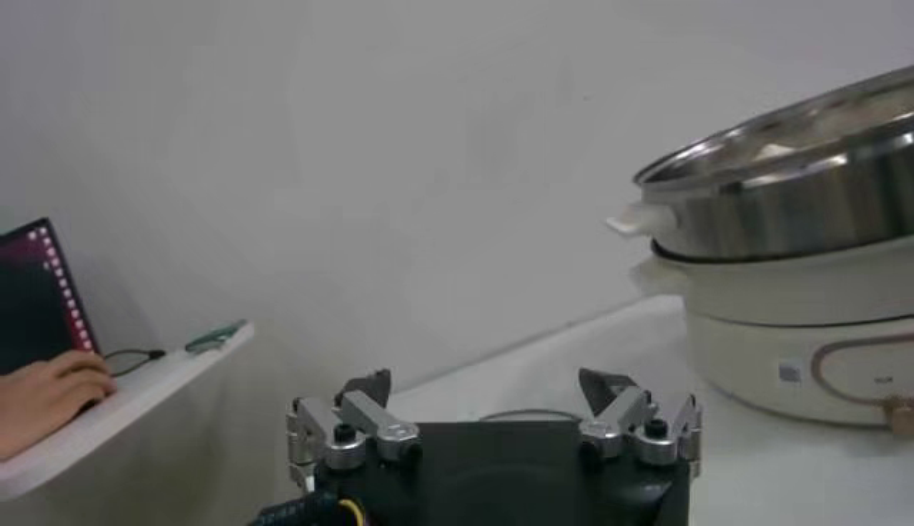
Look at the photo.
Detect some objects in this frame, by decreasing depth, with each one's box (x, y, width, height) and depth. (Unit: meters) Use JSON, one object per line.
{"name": "black laptop", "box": [0, 219, 99, 155], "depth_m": 0.725}
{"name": "green object", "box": [184, 320, 63, 34], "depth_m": 0.605}
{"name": "white electric cooker", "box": [608, 67, 306, 369], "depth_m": 0.318}
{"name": "stainless steel steamer pot", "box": [608, 67, 306, 196], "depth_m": 0.288}

